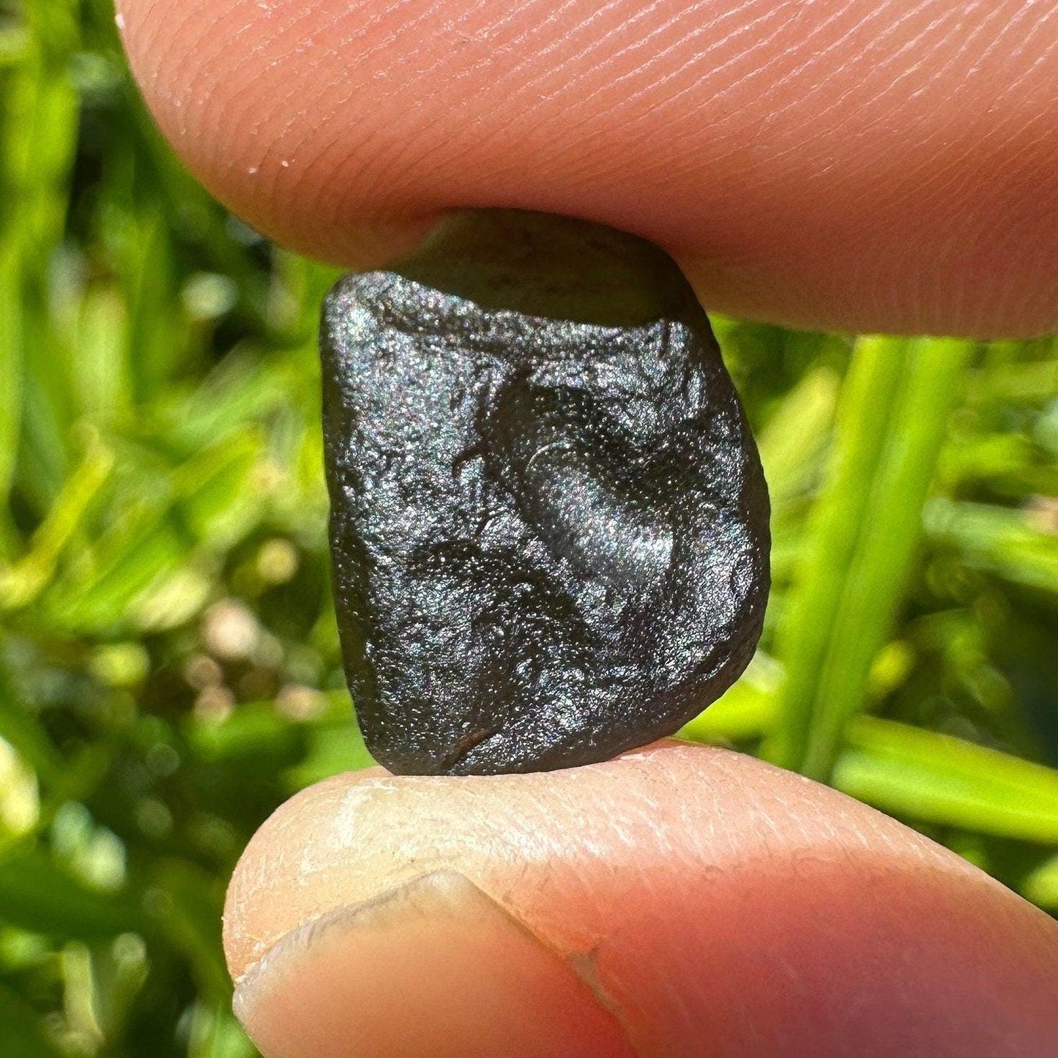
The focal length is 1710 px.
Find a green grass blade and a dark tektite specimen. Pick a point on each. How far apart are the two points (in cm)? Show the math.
Green grass blade: pixel (861, 539), depth: about 6.7 cm
Dark tektite specimen: pixel (537, 498), depth: about 5.4 cm
Difference in the image plane: about 1.3 cm
Depth difference = 6.7 - 5.4 = 1.3 cm
Total distance = sqrt(difference in the image plane^2 + depth difference^2) = sqrt(1.3^2 + 1.3^2) = 1.8 cm
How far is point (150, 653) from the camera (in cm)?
8.0
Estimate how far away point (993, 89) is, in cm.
4.9
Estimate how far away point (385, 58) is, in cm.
4.9
